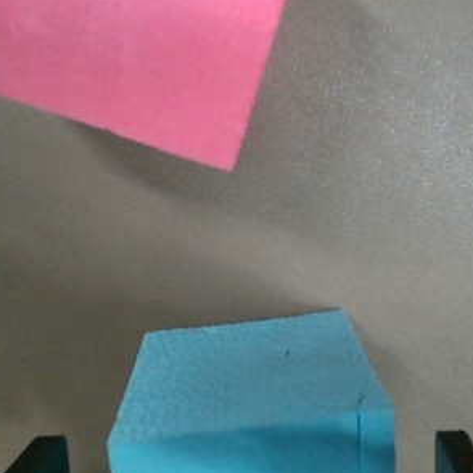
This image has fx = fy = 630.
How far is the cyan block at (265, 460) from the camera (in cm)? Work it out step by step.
Real size: about 5.9 cm
Edges: (111, 470), (394, 452)
Size in the image = sqrt((394 - 111)^2 + (470 - 452)^2) = 284 px
Distance from the camera = focal length * real size / size in the image = 630 * 5.9 / 284 = 13.1 cm
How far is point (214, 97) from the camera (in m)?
0.111
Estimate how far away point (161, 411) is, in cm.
13.9
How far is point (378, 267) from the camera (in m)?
0.184
